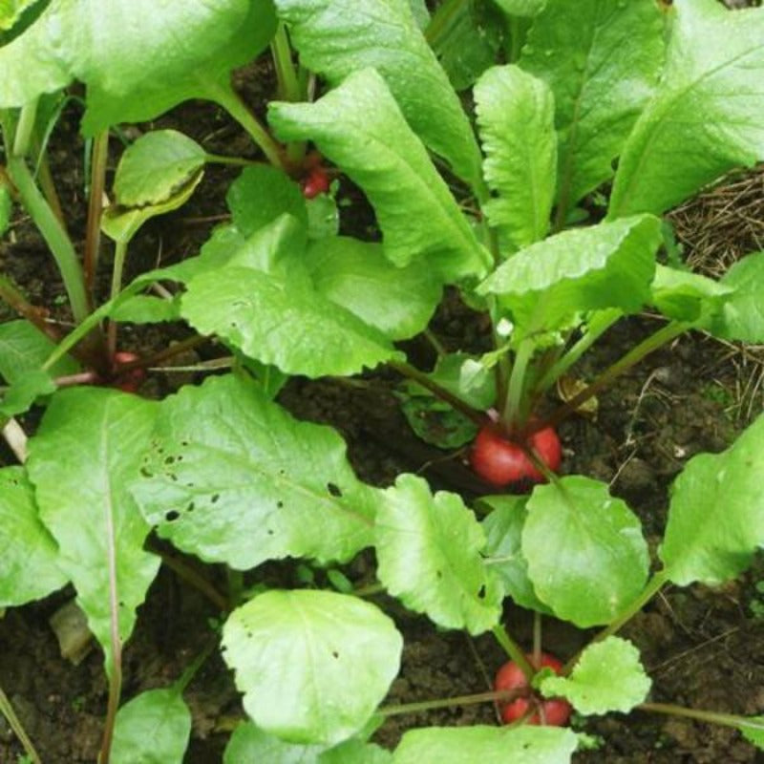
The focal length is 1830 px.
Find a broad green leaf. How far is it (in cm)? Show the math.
Pixel: (95, 500)
Opposite edges: (82, 388), (111, 668)
Apparent size = √((111 - 82)² + (668 - 388)²) = 281 px
Actual size ≈ 9.2 cm
Distance from the camera = focal length × actual size / apparent size = 1830 × 9.2 / 281 = 59.9 cm
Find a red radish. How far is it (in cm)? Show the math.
Pixel: (514, 456)
Opposite edges: (470, 459), (562, 453)
Apparent size = √((562 - 470)² + (459 - 453)²) = 92 px
Actual size ≈ 3.3 cm
Distance from the camera = focal length × actual size / apparent size = 1830 × 3.3 / 92 = 65.6 cm
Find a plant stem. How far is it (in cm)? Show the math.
Pixel: (52, 237)
Opposite edges: (13, 157), (86, 315)
Apparent size = √((86 - 13)² + (315 - 157)²) = 174 px
Actual size ≈ 6.0 cm
Distance from the camera = focal length × actual size / apparent size = 1830 × 6.0 / 174 = 63.1 cm
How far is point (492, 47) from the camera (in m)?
0.673
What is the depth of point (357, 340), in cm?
58.0
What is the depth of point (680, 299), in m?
0.587
